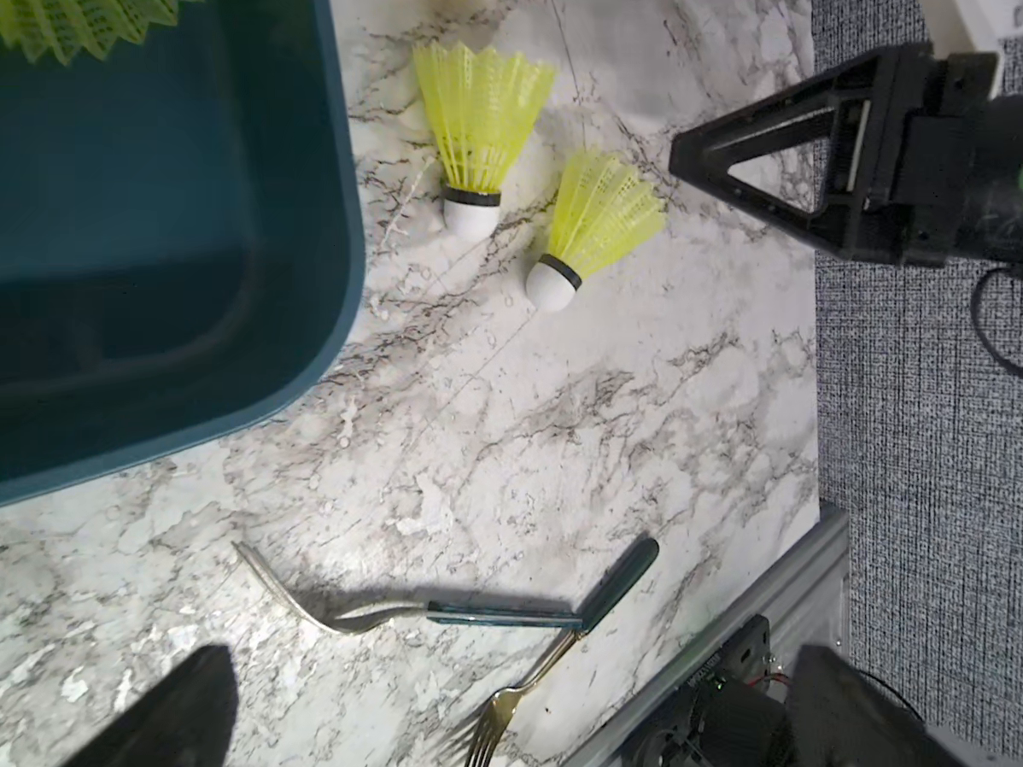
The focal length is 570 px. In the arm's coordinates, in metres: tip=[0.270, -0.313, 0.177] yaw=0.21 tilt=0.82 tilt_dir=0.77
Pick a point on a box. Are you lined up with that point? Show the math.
Box: at (93, 219)
Going straight down, the gripper lands at: (209, 469)
Error right in the picture ≈ -0.033 m
Error up in the picture ≈ 0.084 m
Picture right, in the arm's axes = (cos(yaw), sin(yaw)) = (cos(0.21), sin(0.21)) = (0.978, 0.208)
Picture up, in the arm's axes = (-sin(yaw), cos(yaw)) = (-0.208, 0.978)
Move = error right × picture right + error up × picture up = -0.033 × (0.978, 0.208) + 0.084 × (-0.208, 0.978) = (-0.050, 0.075) m
New position = tip + move = (0.270, -0.313) + (-0.050, 0.075) = (0.220, -0.238) m
Distance to move = √((-0.050)² + 0.075²) = 0.090 m
Lined up (within 0.02 m)? 0.090 ≥ 0.02, so no
